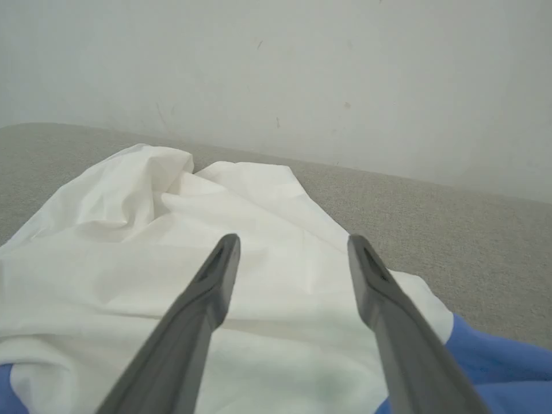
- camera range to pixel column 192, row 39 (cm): 49.7
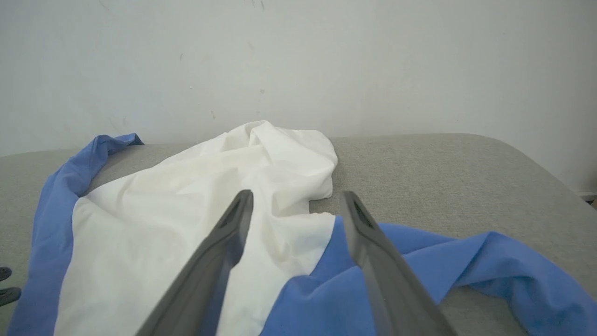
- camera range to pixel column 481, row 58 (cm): 42.9
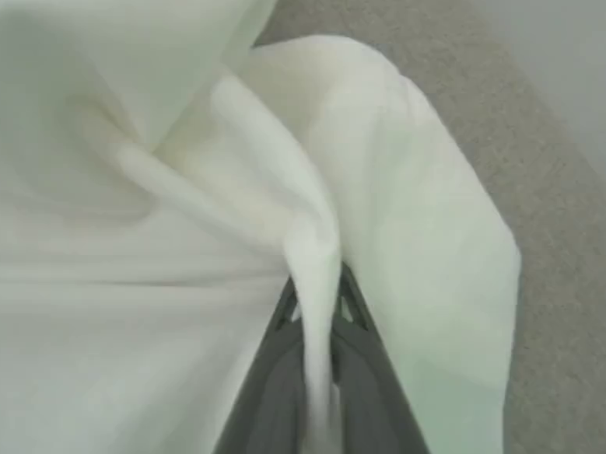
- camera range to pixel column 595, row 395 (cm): 16.1
